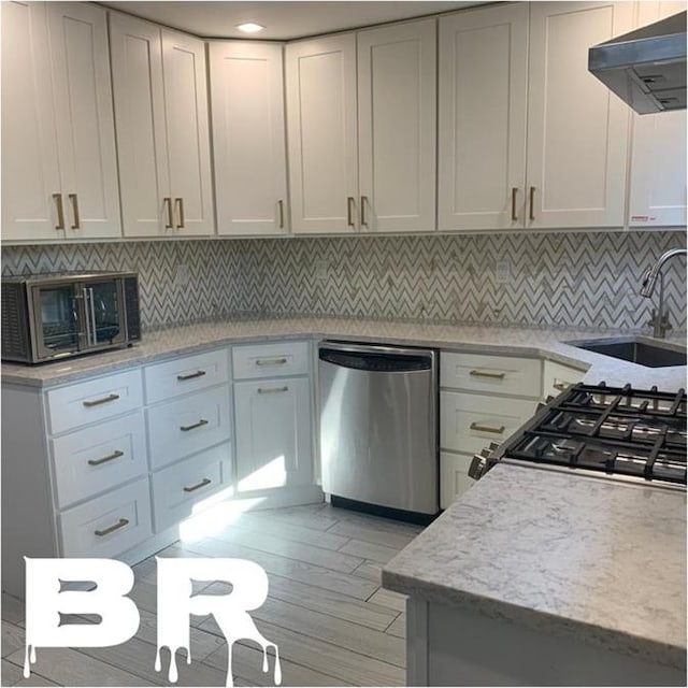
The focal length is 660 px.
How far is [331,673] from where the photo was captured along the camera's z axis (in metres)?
2.13

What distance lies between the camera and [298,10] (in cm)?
293

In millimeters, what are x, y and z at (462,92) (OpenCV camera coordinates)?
(540, -1142, 3012)

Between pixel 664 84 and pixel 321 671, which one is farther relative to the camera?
pixel 321 671

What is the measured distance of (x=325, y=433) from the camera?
3.33 meters

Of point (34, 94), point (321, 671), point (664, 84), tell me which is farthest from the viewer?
point (34, 94)

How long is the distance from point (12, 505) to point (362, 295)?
2.04m

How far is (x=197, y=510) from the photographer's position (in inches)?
123

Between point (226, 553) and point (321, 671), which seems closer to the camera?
point (321, 671)

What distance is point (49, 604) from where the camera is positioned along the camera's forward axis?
249 cm

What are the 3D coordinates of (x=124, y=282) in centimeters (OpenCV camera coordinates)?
(-95, -27, 286)

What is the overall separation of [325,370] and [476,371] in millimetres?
764

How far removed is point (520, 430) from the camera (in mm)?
1576

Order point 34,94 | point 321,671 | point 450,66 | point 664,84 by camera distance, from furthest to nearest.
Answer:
point 450,66
point 34,94
point 321,671
point 664,84

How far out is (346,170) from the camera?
11.0ft

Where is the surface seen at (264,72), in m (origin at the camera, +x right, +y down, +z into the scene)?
(-0.40, -1.39, 3.38)

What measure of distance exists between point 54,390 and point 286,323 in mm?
1436

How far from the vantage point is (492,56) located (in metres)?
2.92

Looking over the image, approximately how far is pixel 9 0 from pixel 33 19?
0.36ft

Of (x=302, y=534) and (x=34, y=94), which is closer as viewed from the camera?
(x=34, y=94)

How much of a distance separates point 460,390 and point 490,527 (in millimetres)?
1890

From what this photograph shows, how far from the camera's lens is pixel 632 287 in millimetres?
3074

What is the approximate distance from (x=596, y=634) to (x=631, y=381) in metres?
1.37
